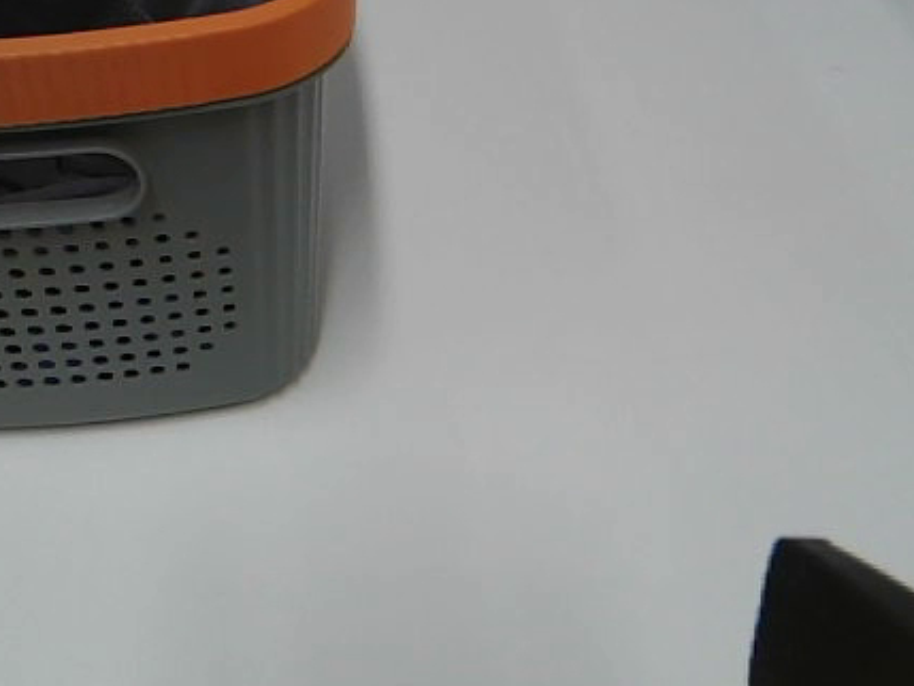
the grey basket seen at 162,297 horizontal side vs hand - left
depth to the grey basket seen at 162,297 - 15.2 in
